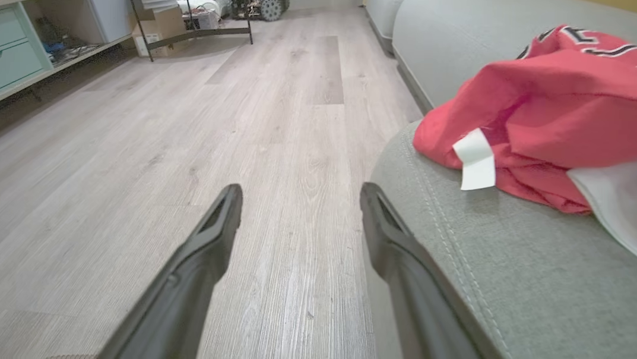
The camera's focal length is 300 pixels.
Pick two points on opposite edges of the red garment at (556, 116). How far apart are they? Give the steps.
Real size ≈ 14.9 cm
Edges: (522, 197), (593, 31)
Size in pixels = √((593 - 522)² + (197 - 31)²) = 181 px
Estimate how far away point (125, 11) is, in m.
2.045
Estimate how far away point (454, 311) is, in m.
0.061
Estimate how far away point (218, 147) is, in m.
1.069
